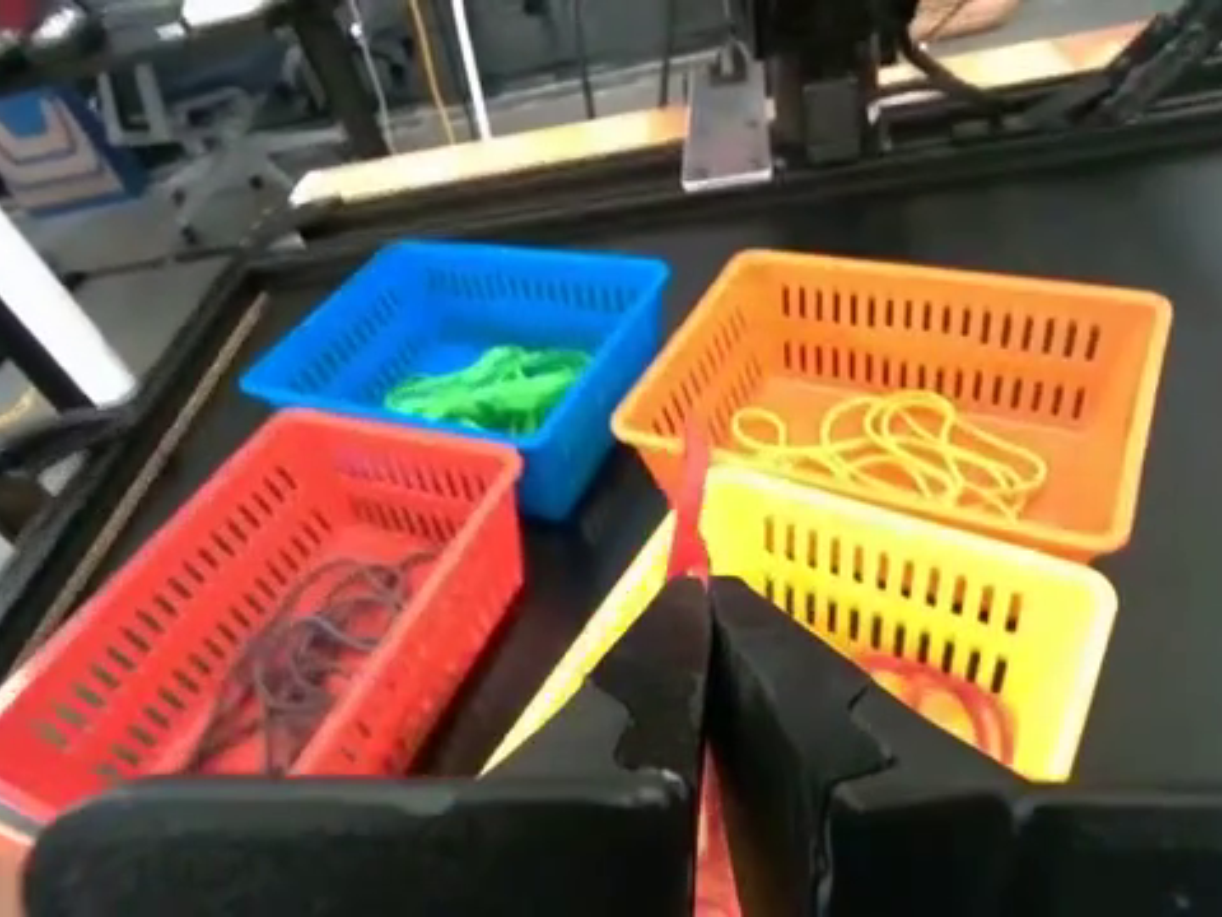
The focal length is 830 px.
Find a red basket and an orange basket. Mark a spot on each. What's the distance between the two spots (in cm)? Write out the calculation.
Red basket: pixel (334, 487), depth ≈ 33.1 cm
Orange basket: pixel (810, 332), depth ≈ 33.5 cm
Gap in the image plane ≈ 20.2 cm
Depth gap = 33.5 - 33.1 = 0.4 cm
Straight-line distance = sqrt(gap in the image plane^2 + depth gap^2) = sqrt(20.2^2 + 0.4^2) = 20.2 cm
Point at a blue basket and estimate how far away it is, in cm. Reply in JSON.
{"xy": [441, 301], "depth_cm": 40.8}
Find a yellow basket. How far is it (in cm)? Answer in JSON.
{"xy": [912, 589], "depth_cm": 22.9}
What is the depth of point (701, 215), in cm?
47.2
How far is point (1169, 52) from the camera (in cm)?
39.6
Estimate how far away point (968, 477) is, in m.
0.29
